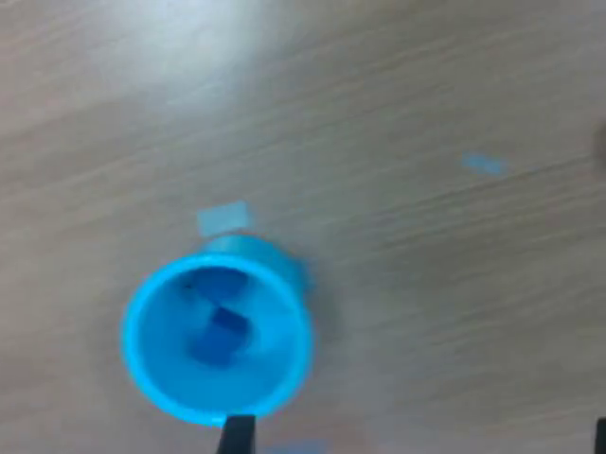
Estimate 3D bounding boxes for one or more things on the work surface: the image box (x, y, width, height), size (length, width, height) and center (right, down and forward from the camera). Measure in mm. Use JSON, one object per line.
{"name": "blue plastic cup", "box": [122, 235, 190, 192], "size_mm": [101, 96, 75], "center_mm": [-46, 53, 344]}

